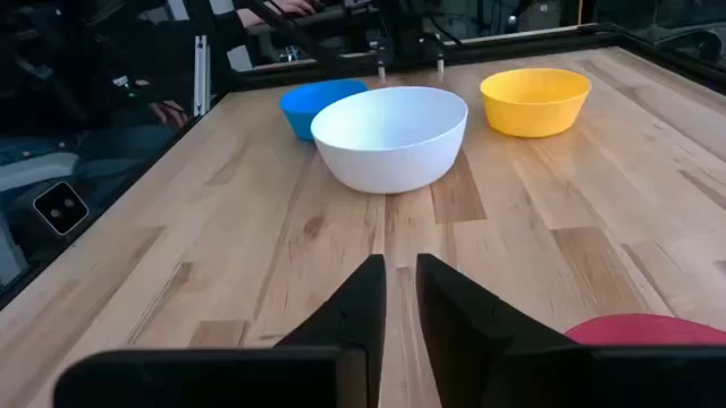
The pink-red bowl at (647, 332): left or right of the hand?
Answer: Hmm, right.
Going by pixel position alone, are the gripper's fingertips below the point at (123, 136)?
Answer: Yes.
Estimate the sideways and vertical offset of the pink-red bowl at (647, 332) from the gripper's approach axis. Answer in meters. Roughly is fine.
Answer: Move the gripper 0.12 m to the right and 0.06 m down.
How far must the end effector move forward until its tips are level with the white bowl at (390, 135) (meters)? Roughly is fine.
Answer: About 0.34 m.
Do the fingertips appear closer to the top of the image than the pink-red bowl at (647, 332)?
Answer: Yes.
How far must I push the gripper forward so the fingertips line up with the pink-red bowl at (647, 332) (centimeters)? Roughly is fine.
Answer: 4 cm along the approach axis.
